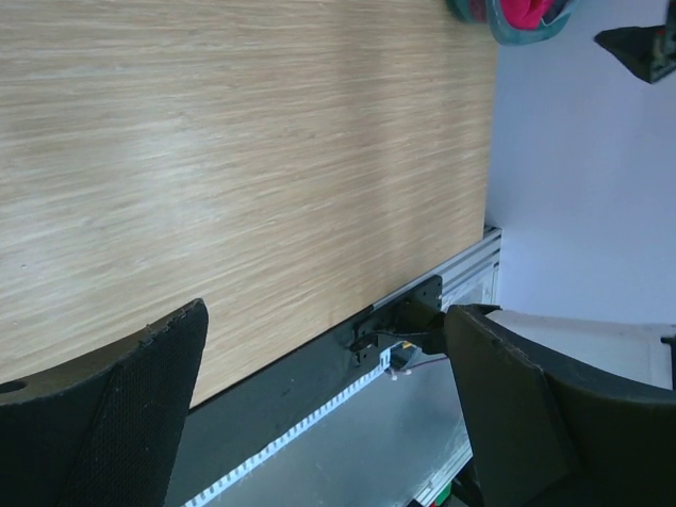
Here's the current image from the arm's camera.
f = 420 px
For this image, determine the depth of the point at column 635, row 329. No need to be exact.
42 centimetres
The point at column 526, row 242 is it farther from camera than the point at column 639, row 484? (yes/no)
yes
Camera-wise, the point at column 80, row 128 or the point at column 521, row 23, which is closer?
the point at column 80, row 128
Can you tell how far the point at column 571, row 278 is from the camera? No need to be exact.
75 centimetres
I'd like the distance from the camera to the point at column 351, row 162. No need to be exact.
50 centimetres
